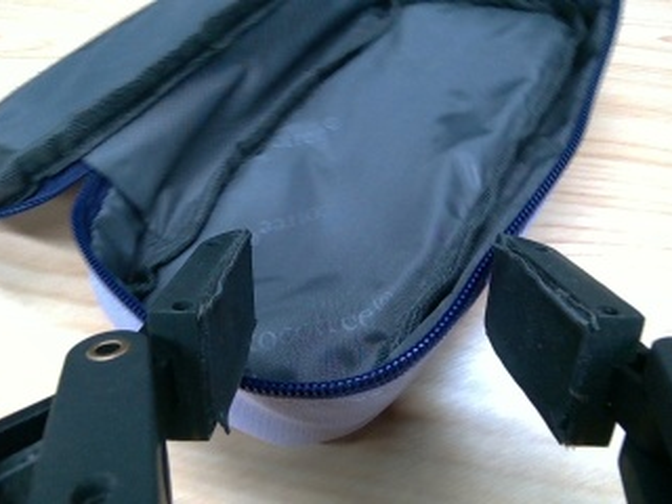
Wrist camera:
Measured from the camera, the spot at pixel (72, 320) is 15.3 cm away.
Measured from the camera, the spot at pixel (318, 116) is 19.6 cm away.
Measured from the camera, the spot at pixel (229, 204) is 17.3 cm away.
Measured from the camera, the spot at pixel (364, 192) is 17.2 cm away.
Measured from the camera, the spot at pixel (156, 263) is 16.1 cm away.
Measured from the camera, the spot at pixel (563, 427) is 7.6 cm away.
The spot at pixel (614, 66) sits 20.6 cm from the camera.
